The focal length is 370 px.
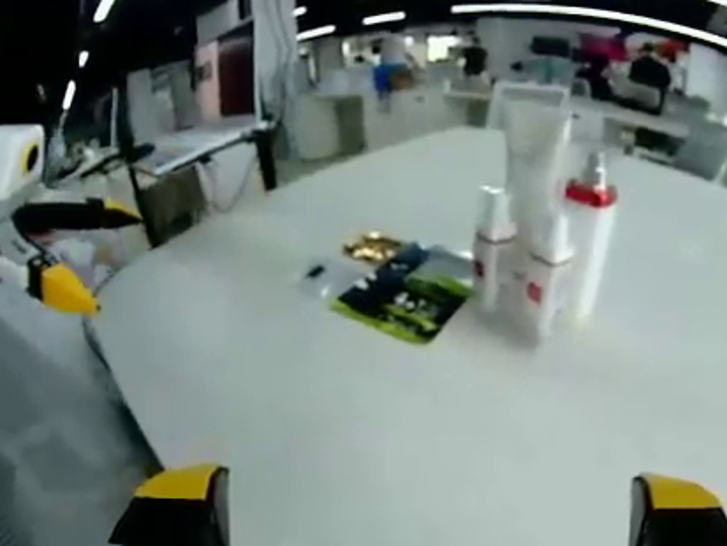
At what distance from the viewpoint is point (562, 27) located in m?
3.02

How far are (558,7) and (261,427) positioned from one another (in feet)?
15.45

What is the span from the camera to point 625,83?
8.598 ft

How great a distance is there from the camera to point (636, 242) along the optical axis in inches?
16.15

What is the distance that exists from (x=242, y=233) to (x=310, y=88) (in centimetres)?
353.4

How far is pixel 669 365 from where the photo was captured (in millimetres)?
229

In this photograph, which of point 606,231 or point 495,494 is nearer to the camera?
point 495,494

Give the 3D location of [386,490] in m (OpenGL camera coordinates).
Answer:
(0.010, -0.129, -0.195)

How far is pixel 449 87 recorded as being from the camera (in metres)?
2.60

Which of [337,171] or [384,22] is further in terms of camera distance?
[384,22]

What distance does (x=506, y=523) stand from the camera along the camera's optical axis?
6.38 inches

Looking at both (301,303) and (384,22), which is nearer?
(301,303)

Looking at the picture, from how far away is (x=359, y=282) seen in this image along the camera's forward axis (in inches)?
15.44

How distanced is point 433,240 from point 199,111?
0.80 metres

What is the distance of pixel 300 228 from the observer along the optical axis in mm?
549

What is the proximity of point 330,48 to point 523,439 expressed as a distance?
4881 mm

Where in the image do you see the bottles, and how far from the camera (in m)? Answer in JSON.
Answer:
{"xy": [544, 261], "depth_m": 0.245}

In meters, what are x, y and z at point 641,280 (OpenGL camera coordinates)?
(0.311, -0.003, -0.336)
